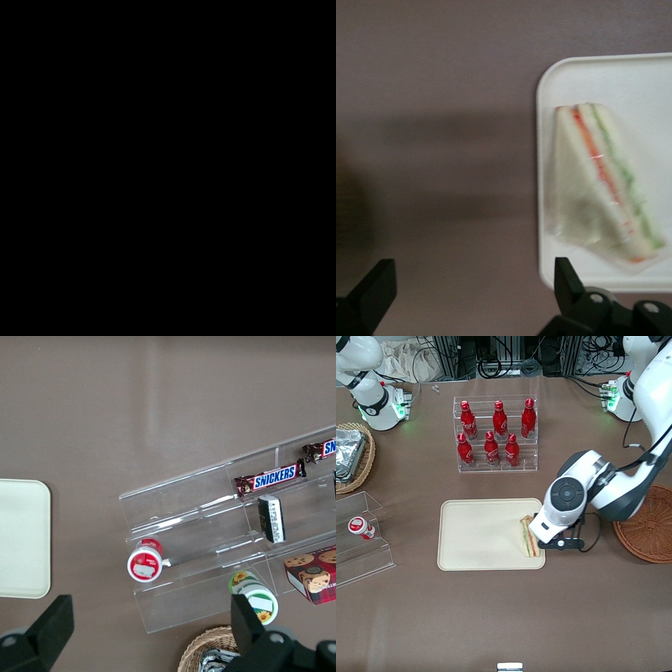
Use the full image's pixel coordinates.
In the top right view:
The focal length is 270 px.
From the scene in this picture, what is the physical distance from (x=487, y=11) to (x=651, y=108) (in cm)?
18.5

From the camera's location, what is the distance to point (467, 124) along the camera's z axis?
28.9 centimetres

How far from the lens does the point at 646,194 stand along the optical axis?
293 mm

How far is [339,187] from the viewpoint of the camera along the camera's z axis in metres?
0.323

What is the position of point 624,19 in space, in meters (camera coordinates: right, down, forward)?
(0.111, -0.136, 0.247)

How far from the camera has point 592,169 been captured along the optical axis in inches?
10.65

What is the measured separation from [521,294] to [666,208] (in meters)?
0.205

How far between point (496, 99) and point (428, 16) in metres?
0.099

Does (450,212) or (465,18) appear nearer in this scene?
(465,18)

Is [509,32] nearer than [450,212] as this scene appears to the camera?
Yes

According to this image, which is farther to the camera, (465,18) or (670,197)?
(670,197)

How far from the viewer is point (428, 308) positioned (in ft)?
1.211

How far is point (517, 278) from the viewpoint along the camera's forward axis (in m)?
0.342

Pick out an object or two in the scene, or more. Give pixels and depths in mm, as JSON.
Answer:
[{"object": "sandwich", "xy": [602, 185], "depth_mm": 273}]

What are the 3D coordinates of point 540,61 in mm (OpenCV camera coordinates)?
(35, -104, 264)

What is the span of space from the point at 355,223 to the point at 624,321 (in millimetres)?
330

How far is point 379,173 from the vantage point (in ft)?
1.030

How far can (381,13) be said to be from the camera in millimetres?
264
